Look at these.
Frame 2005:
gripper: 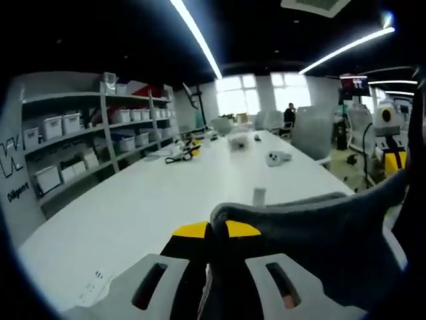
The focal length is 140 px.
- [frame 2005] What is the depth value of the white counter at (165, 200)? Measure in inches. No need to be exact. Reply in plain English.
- It's 17 inches away.
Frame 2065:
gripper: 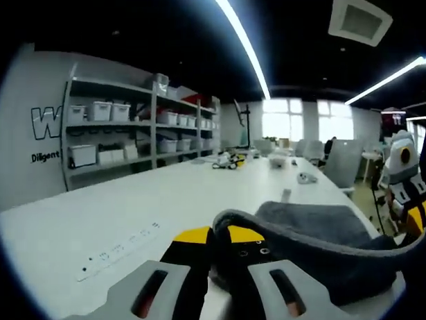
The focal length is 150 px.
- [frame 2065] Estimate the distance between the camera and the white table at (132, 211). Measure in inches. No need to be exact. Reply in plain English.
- Estimated at 16 inches.
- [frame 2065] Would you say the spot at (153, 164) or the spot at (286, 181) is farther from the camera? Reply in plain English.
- The spot at (153, 164) is the farther one.
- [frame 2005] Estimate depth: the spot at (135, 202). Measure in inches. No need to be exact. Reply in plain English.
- It's roughly 17 inches from the lens.
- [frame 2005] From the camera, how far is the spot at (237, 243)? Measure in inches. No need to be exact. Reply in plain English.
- Maybe 3 inches.
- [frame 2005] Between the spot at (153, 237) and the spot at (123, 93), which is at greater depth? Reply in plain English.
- The spot at (123, 93) is further away.
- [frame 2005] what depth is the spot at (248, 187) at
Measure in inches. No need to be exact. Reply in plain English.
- 17 inches, roughly.
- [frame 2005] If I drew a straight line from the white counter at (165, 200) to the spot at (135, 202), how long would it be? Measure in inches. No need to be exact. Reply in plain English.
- Around 5 inches, point to point.
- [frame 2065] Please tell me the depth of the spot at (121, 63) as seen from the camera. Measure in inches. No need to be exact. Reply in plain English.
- Depth: 79 inches.
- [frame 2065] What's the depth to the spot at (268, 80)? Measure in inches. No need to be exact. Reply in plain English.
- Around 166 inches.
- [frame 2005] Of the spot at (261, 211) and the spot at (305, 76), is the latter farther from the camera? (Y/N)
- Y
